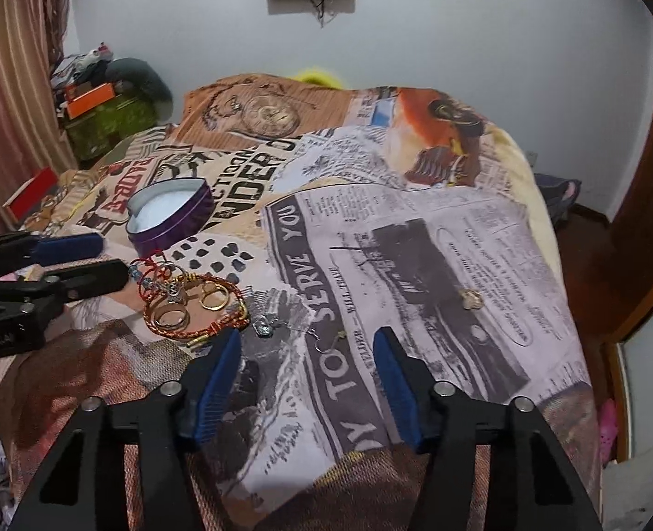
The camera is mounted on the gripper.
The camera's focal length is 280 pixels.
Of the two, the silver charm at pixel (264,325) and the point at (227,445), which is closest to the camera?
the point at (227,445)
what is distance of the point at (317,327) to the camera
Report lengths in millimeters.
about 153 millimeters
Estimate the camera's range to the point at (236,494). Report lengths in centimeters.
about 7.6 centimeters
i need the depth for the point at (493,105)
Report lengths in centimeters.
about 109.2 centimeters
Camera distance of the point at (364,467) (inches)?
about 3.9 inches
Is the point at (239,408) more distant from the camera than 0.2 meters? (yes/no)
no
